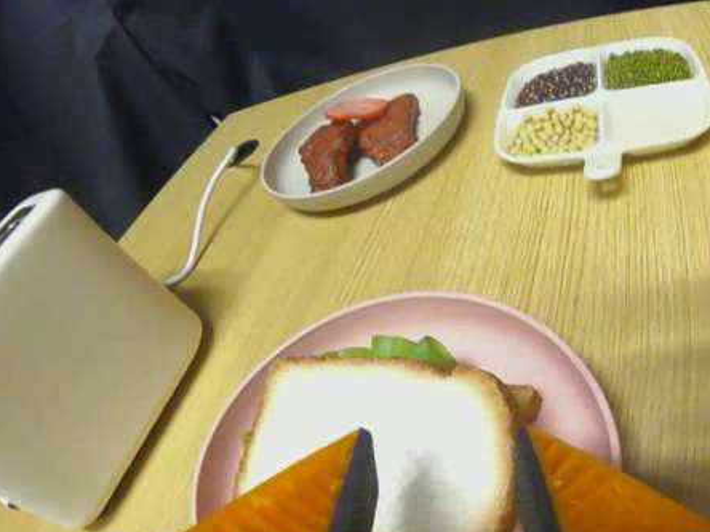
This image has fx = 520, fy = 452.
Kindly provide the distance between the cream toaster @ 45,363 and the pink plate @ 568,381. 28.4cm
Distance of the cream toaster @ 45,363 from the lens? 27.2cm
The surface at 426,404 from the surface at 424,484, distance? 3.4cm
How much farther from the camera is the surface at 26,272 than the pink plate @ 568,381? 6.4cm
Give me the range from the camera to the white divided tray @ 672,109. 28.0cm
Distance to the surface at 437,69 exceeds distance to the surface at 424,484 by how much? 30.4cm
closer one? the surface at 360,111 / the surface at 426,404 the surface at 426,404
